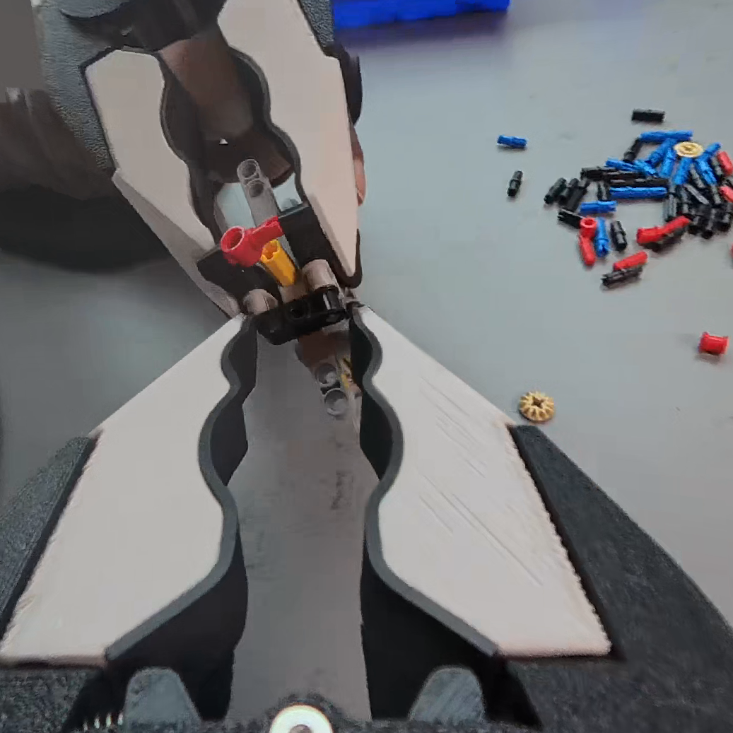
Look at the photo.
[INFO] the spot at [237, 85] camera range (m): 0.210
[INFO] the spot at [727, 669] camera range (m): 0.065
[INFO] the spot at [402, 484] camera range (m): 0.085
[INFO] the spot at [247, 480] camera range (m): 0.219
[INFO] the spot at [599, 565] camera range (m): 0.076
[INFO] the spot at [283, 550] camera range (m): 0.199
